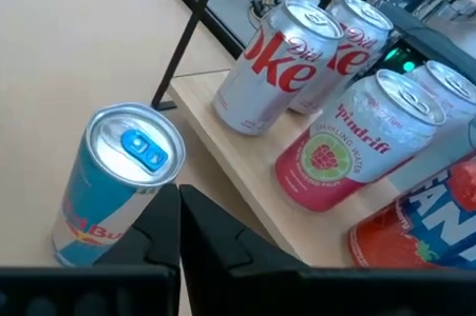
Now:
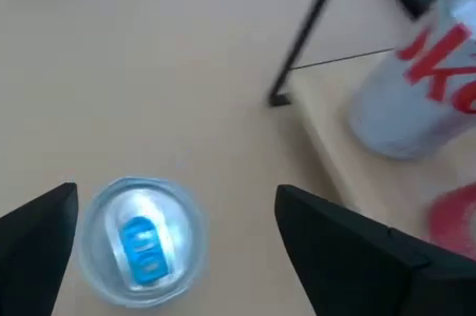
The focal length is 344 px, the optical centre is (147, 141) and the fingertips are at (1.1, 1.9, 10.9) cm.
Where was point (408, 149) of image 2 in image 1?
[257, 124]
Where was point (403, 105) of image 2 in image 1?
[251, 91]
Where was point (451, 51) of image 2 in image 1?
[277, 47]
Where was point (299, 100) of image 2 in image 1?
[181, 100]
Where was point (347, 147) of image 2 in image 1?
[221, 133]
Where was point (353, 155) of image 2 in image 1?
[225, 138]
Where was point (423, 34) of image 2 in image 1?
[259, 40]
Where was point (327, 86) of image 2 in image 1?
[198, 90]
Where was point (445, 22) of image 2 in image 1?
[271, 31]
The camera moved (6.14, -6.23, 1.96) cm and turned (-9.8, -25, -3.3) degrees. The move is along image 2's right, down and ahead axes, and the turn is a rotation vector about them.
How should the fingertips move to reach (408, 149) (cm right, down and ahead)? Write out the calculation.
In image 1: (257, 124)
Lens distortion: small
With the camera's turn undone = (257, 124) rotated by (9.8, 25, 3.3) degrees = (475, 62)
Shift in y = 62 − 149 = -87 px
Pixels from centre = 62 − 141 = -79 px
Depth = (focal length × move down − pixels from centre × move ahead) / shift = (344 × (-6.23) − (-79) × 1.96) / (-87) = (-2143.12 − (-154.84)) / (-87) = -1988.28 / (-87) = 22.9 cm
Right of the camera ≈ 17.7 cm
Down from the camera ≈ 0.5 cm
From the fingertips = (right, down, depth) − fingertips = (17.7, 0.5, 22.9) − (1.1, 1.9, 10.9) = (16.6, -1.4, 12.0) cm
Between the fingers? no
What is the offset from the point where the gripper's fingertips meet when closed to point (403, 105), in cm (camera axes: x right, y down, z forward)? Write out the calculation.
In image 1: (251, 91)
Lens distortion: small
With the camera's turn undone = (251, 91) rotated by (9.8, 25, 3.3) degrees = (473, 17)
Shift in y = 17 − 105 = -88 px
Pixels from centre = 17 − 141 = -124 px
Depth = (focal length × move down − pixels from centre × move ahead) / shift = (344 × (-6.23) − (-124) × 1.96) / (-88) = (-2143.12 − (-243.04)) / (-88) = -1900.08 / (-88) = 21.6 cm
Right of the camera ≈ 16.3 cm
Down from the camera ≈ -2.2 cm
From the fingertips = (right, down, depth) − fingertips = (16.3, -2.2, 21.6) − (1.1, 1.9, 10.9) = (15.2, -4.1, 10.7) cm
Between the fingers? no
